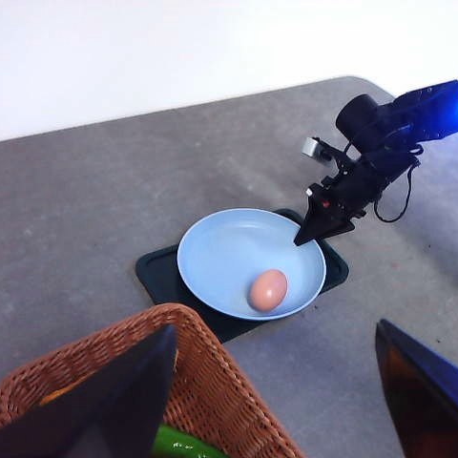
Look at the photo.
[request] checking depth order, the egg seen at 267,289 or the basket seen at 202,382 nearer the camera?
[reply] The basket
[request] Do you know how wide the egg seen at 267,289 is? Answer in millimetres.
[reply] Approx. 49 mm
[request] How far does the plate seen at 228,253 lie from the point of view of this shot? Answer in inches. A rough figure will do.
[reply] Approx. 25 in
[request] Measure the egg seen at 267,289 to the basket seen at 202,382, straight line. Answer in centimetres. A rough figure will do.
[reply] Approx. 15 cm
